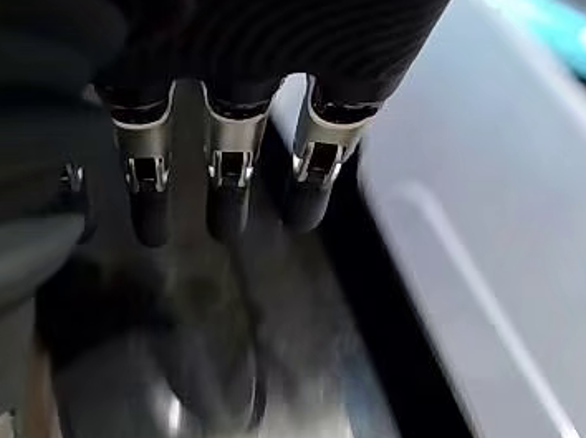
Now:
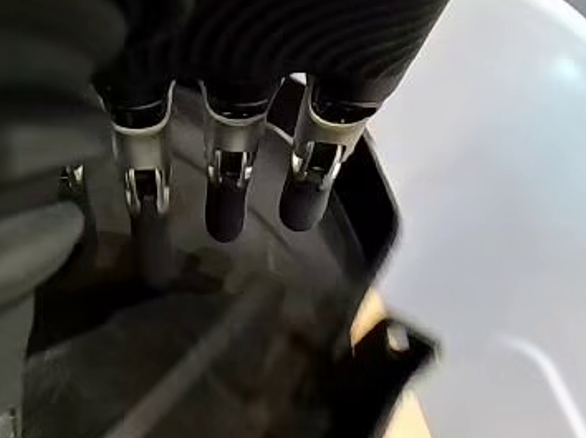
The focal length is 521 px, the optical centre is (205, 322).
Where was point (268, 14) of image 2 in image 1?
on the gripper
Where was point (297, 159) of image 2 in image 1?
on the gripper
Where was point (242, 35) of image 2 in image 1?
on the gripper
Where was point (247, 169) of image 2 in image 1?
on the gripper
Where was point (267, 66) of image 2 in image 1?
on the gripper
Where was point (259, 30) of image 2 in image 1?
on the gripper
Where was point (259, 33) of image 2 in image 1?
on the gripper
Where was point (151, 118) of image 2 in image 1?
on the gripper
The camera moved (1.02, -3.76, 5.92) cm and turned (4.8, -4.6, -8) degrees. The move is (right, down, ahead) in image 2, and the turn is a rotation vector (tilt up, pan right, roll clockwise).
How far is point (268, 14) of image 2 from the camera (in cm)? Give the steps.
Match in image 1: it moves with the camera, so can't triangulate
Depth ≈ 7.5 cm
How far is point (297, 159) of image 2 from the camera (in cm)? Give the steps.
Match in image 1: it moves with the camera, so can't triangulate
Depth ≈ 14.5 cm
